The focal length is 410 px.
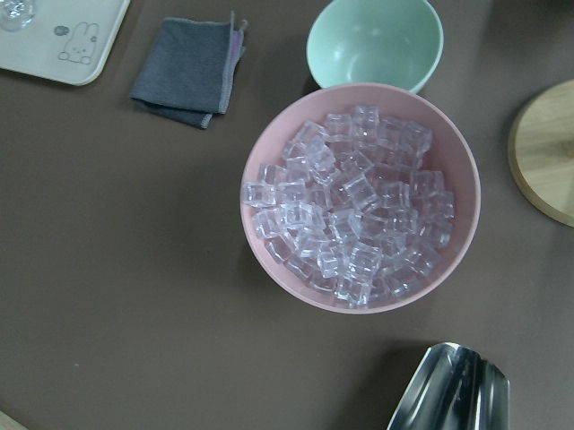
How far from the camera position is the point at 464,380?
0.331 m

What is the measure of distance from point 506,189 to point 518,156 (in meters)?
0.033

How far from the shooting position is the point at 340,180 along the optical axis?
15.14 inches

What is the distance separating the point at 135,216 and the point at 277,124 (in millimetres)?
233

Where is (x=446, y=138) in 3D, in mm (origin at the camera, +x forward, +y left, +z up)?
(334, -127, 61)

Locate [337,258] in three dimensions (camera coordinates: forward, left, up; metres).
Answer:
(0.358, -0.043, -0.039)

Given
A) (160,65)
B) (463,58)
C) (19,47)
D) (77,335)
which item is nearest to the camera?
(463,58)

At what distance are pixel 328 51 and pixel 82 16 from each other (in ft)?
1.181

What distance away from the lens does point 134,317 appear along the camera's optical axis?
46.1 cm

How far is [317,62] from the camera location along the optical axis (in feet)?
1.409

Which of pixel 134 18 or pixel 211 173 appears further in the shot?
pixel 134 18

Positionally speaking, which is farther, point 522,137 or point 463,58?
point 463,58

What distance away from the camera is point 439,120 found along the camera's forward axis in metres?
0.331

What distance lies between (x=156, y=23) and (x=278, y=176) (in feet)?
1.046

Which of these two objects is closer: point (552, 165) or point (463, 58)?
point (552, 165)

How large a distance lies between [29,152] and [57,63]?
0.128 meters

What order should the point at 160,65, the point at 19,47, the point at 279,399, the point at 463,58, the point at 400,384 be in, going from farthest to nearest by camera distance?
1. the point at 19,47
2. the point at 160,65
3. the point at 463,58
4. the point at 279,399
5. the point at 400,384

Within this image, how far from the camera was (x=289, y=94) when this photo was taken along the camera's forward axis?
0.476 metres

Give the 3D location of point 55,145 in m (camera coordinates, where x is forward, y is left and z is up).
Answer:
(0.537, 0.302, 0.088)

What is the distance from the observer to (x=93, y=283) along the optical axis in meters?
0.484

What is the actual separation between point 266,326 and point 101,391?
196mm

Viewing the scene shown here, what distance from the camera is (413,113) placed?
0.345m

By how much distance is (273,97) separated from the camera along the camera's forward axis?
0.481 metres
